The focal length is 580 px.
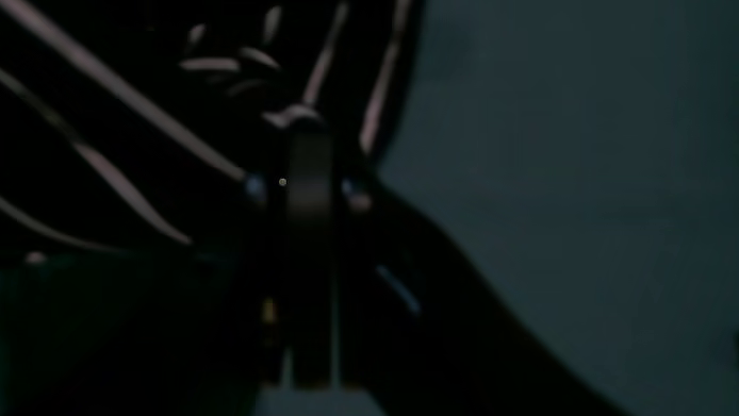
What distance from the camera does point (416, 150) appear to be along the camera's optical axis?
0.784ft

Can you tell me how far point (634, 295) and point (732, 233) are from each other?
53 millimetres

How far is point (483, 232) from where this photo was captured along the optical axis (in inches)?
9.41

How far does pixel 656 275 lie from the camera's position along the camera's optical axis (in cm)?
24.9

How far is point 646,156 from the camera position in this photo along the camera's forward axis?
25.6 centimetres

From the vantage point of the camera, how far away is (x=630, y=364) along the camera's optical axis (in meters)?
0.24

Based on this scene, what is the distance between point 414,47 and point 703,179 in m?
0.14

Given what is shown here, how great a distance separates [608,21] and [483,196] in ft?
0.33

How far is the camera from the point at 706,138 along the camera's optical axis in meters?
0.26

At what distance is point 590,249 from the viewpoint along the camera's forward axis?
24.6cm

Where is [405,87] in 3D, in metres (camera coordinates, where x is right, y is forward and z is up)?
(0.014, 0.242, 0.049)

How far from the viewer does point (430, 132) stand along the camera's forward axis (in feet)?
0.79

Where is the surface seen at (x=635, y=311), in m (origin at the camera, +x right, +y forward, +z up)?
(0.107, 0.245, -0.042)

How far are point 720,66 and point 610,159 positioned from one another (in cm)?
7.0

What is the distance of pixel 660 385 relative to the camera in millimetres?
242

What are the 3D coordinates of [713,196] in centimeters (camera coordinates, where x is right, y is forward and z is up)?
(14.5, 25.9, 0.5)

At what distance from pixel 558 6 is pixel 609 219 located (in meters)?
0.10

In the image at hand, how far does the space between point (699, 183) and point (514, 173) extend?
3.21 inches
